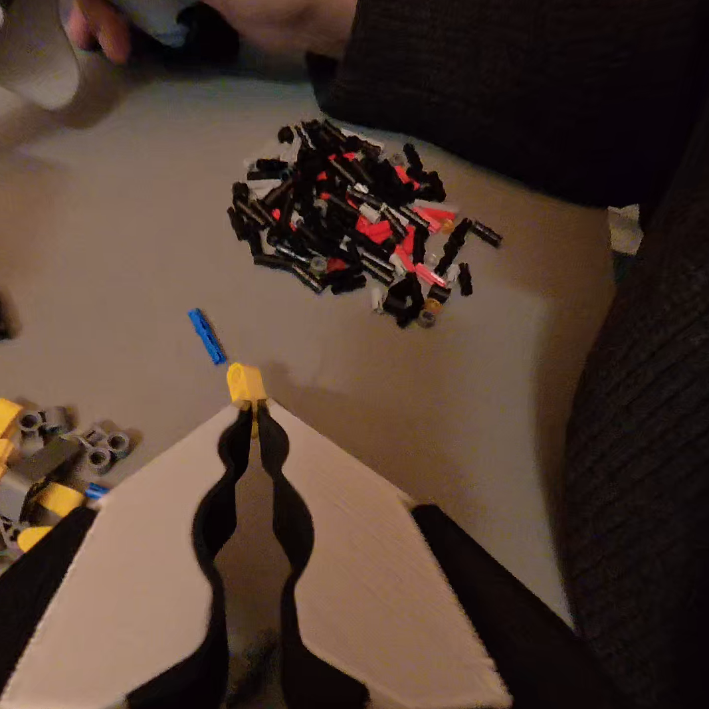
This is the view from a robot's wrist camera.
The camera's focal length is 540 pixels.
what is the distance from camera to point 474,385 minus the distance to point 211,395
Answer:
Around 4.8 cm deeper.
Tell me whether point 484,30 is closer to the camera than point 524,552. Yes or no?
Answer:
No.
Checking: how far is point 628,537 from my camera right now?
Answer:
About 18.2 cm from the camera.
